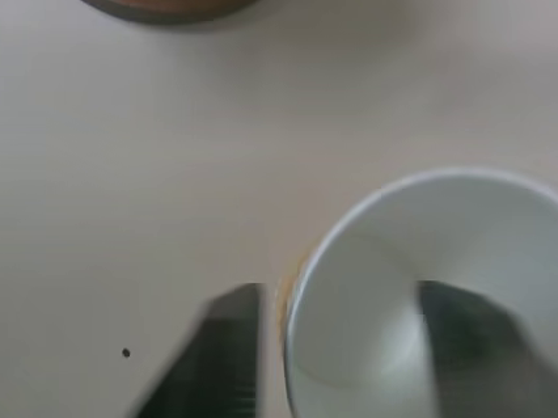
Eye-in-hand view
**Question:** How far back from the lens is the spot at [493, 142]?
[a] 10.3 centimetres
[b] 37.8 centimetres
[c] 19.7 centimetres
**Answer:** c

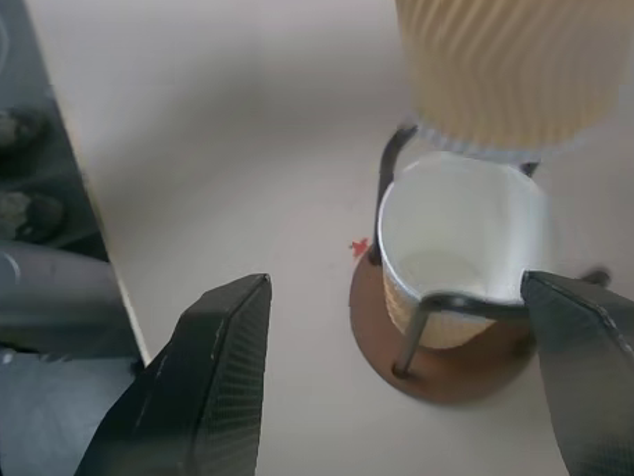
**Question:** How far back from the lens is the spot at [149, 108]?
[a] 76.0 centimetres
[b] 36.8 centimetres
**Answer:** b

